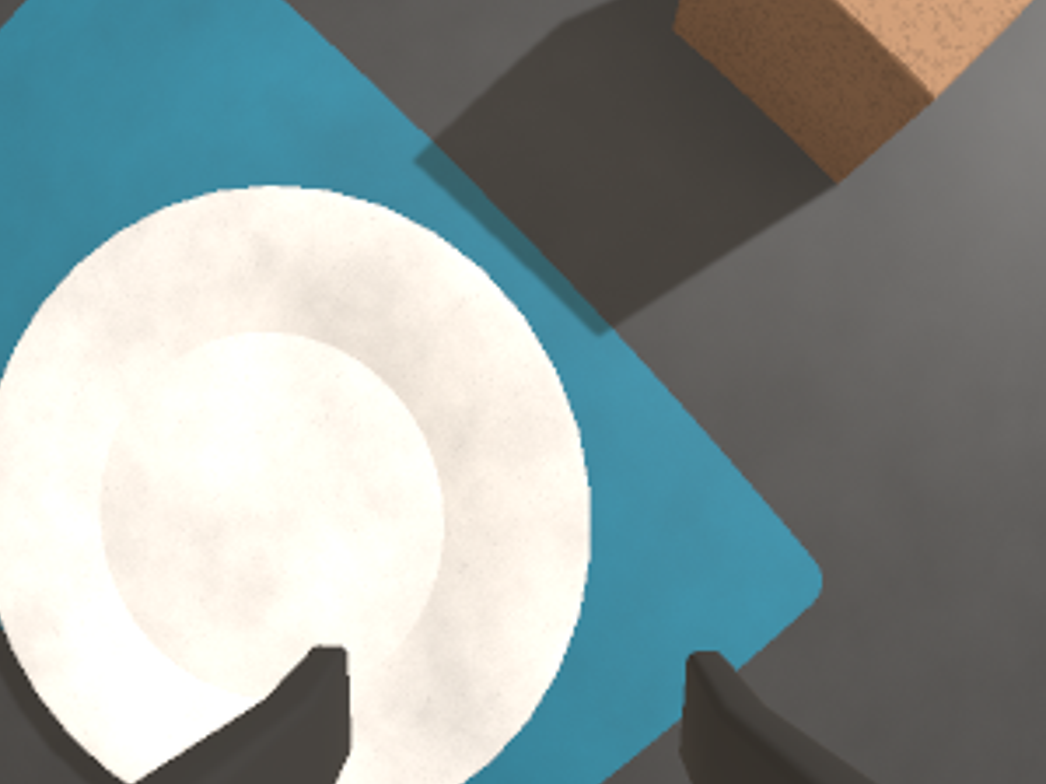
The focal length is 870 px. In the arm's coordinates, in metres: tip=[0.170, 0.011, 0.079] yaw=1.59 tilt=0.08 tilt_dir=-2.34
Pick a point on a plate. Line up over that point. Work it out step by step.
Plate: pixel (285, 491)
Spot straight below the gripper: (537, 591)
Error right in the picture: about -0.088 m
Error up in the picture: about 0.031 m
Picture right, in the arm's axes = (cos(yaw), sin(yaw)) = (cos(1.59), sin(1.59)) = (-0.019, 1.000)
Picture up, in the arm's axes = (-sin(yaw), cos(yaw)) = (-1.000, -0.019)
Move = error right * picture right + error up * picture up = -0.088 * (-0.019, 1.000) + 0.031 * (-1.000, -0.019) = (-0.029, -0.089) m
Target = tip + move = (0.170, 0.011) + (-0.029, -0.089) = (0.141, -0.078) m
Length of the move = sqrt((-0.029)^2 + (-0.089)^2) = 0.094 m
Already lined up (within 0.02 m)? 0.094 >= 0.02, so no
